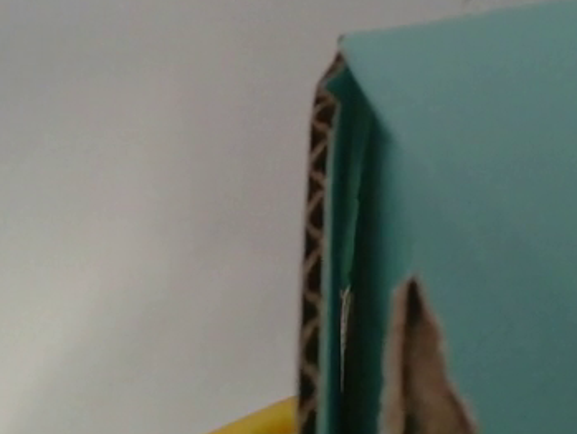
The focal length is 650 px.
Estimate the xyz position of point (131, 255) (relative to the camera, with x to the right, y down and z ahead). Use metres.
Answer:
(-0.041, 0.010, 0.176)

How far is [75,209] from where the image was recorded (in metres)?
0.173

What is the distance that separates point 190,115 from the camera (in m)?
0.161

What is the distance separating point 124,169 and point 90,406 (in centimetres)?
7.2

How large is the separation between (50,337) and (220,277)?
52 millimetres

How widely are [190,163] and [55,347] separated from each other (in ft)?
0.222

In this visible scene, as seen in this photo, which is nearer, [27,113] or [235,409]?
[27,113]

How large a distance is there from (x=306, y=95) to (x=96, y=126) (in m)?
0.053

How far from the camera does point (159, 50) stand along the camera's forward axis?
6.16 inches

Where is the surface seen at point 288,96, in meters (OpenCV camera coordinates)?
(0.000, -0.029, 0.157)

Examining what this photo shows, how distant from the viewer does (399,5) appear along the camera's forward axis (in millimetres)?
146

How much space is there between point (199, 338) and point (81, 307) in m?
0.033

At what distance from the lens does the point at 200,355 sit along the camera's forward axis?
18.4cm

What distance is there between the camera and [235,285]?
175 mm

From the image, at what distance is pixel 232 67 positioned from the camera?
15.6cm

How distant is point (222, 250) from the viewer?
0.566 ft

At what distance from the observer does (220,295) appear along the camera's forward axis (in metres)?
0.177

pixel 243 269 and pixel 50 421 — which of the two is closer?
pixel 243 269

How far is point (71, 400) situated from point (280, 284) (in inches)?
2.81

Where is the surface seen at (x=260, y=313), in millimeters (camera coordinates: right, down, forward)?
(-7, 26, 177)

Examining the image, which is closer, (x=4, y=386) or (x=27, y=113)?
(x=27, y=113)
